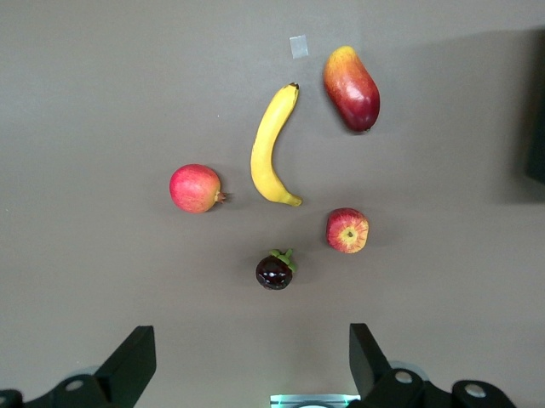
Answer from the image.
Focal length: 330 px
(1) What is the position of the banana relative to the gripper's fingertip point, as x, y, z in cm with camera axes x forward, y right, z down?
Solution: (35.2, -0.1, -10.1)
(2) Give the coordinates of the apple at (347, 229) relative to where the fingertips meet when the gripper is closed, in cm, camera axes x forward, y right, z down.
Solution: (33.5, 11.9, -2.9)
